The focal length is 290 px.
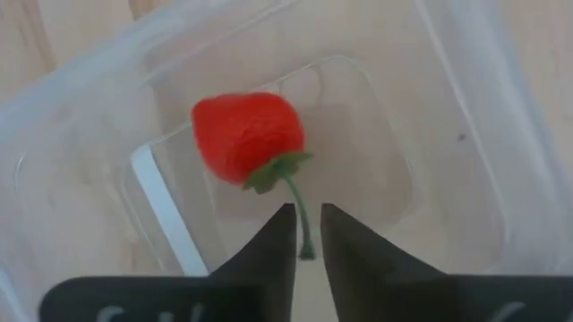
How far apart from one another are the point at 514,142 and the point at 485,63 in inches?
1.40

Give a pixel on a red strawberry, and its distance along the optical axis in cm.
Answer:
[246, 134], 10.3 cm

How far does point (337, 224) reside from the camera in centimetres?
8.6

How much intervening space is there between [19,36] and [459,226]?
0.747 ft

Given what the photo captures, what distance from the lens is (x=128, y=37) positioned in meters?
0.14

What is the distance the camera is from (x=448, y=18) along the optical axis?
0.12 m

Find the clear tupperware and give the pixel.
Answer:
(448, 117)

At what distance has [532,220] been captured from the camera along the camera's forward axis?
12.4 centimetres

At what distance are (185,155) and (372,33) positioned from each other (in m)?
0.10

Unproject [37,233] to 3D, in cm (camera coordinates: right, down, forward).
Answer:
(-13.2, 3.8, 15.4)

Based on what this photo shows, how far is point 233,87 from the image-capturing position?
13.2cm

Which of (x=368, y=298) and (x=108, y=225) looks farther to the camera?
(x=108, y=225)

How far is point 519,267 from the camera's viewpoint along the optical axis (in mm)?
127

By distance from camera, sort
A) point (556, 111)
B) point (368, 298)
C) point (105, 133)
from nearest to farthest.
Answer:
1. point (368, 298)
2. point (556, 111)
3. point (105, 133)

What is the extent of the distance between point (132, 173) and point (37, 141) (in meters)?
0.05

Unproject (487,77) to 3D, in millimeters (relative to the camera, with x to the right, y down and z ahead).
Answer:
(85, -35, 119)

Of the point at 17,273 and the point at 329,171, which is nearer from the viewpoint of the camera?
the point at 329,171

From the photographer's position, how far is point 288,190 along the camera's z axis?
0.13 m

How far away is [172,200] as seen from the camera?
142 millimetres
